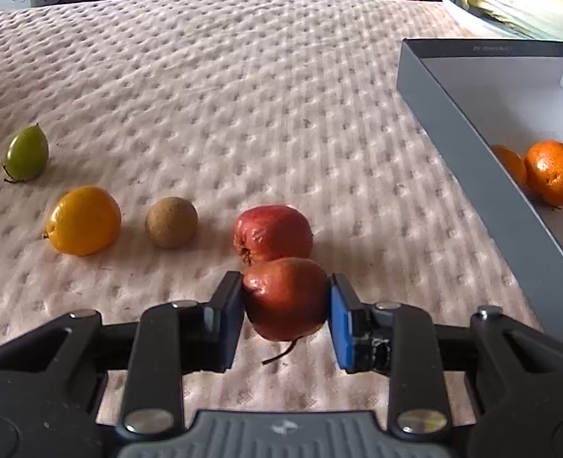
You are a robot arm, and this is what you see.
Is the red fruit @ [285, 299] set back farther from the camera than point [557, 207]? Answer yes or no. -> No.
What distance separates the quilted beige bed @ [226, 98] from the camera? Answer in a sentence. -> The z-distance from the camera to the quilted beige bed @ [226, 98] is 317 mm.
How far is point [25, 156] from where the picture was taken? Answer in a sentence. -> Relative to the camera, point [25, 156] sits at a depth of 244 mm.
